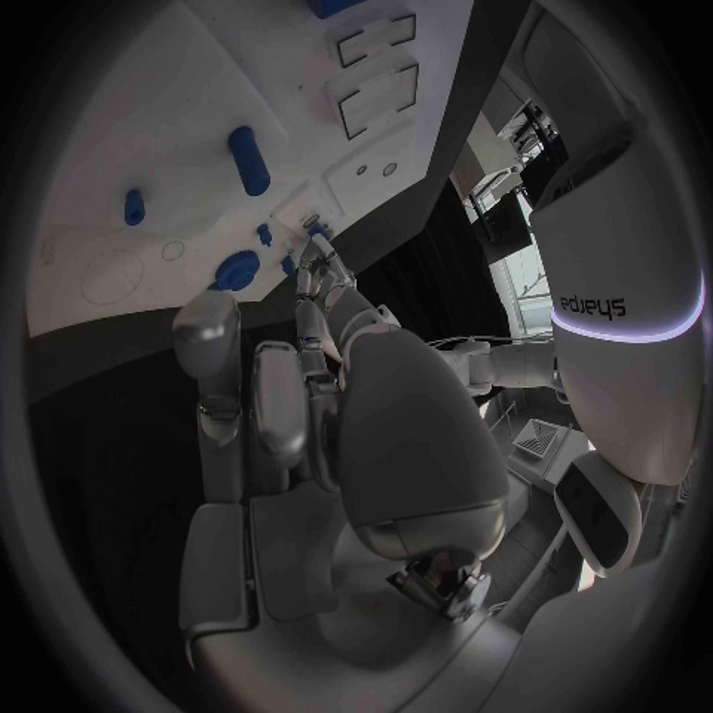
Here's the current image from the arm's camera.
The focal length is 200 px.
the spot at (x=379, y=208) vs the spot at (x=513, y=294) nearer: The spot at (x=379, y=208).
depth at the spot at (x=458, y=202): 1.3 meters.
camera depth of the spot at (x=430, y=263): 1.4 meters.
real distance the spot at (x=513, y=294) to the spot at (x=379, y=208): 3.7 meters.
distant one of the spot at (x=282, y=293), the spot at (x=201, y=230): The spot at (x=282, y=293).
